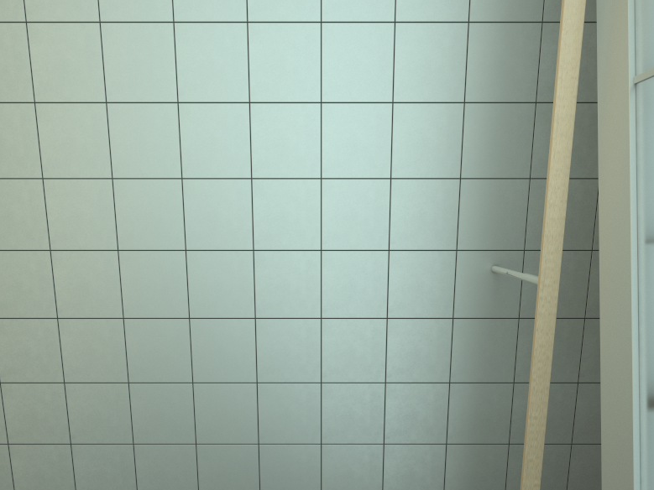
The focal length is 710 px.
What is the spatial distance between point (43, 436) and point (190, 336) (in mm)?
937

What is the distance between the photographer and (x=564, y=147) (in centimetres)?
265

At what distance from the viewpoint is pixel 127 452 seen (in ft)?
11.6

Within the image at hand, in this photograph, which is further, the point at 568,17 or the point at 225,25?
the point at 225,25

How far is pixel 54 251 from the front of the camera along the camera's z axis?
3.50 meters

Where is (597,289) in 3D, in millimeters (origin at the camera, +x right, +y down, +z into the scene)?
(1309, 215, 3527)

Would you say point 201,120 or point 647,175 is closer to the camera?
point 647,175

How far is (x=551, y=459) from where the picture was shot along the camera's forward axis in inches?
140

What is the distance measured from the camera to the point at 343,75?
3.49 metres

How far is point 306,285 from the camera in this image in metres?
3.51

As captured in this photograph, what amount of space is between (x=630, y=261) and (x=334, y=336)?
1.63 meters

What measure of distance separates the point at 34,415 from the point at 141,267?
950 mm

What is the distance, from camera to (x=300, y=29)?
137 inches

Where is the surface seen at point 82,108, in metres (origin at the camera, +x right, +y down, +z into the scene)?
(-1.10, -0.59, 3.48)

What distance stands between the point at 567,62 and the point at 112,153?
1.99 metres

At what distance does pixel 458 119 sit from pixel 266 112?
872 mm

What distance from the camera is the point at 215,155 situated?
11.5 feet

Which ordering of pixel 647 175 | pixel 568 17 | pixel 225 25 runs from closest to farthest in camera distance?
1. pixel 647 175
2. pixel 568 17
3. pixel 225 25

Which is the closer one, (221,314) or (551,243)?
(551,243)

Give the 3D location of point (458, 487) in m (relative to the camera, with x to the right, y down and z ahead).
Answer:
(0.69, 1.24, 3.55)

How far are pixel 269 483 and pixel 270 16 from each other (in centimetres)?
218

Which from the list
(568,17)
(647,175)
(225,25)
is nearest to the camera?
(647,175)

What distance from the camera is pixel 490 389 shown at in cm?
354
